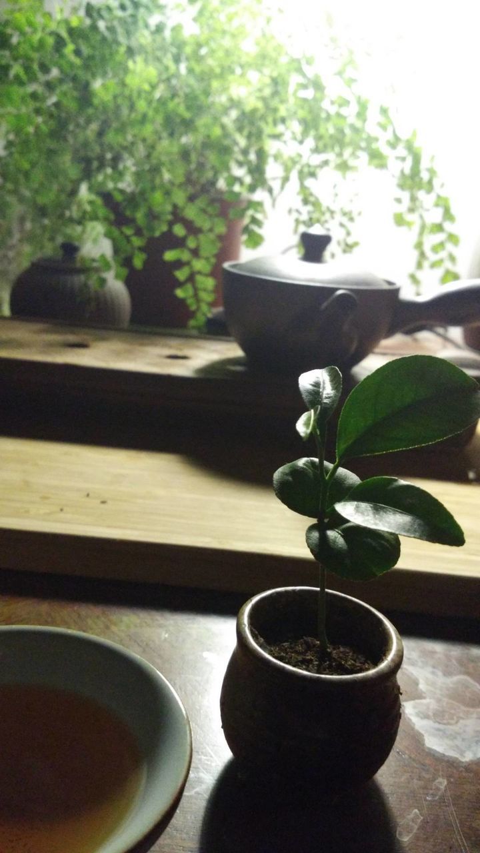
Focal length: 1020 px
Q1. Depth estimate for the spot at pixel <104, 56>, please.
A1. 66.5 centimetres

Q2. For the terracotta flower pot @ <311, 703> and the teapot lid @ <309, 266>, whose distance to the camera is larger?
A2. the teapot lid

Q3. Along the viewing direction, how far away is the potted plant @ <354, 533>?
A3. 31.4 centimetres

Q4. What is the Euclidean distance between the spot at pixel <104, 56> and the potted plant @ <354, 533>?
A4. 46.2 centimetres

Q5. Is the green leaf @ <400, 511> less than 20 centimetres out from the lens? (yes/no)
A5. no

Q6. Tell me: the spot at pixel <435, 610> or the spot at pixel <178, 110>, which is nearer the camera?
A6. the spot at pixel <435, 610>

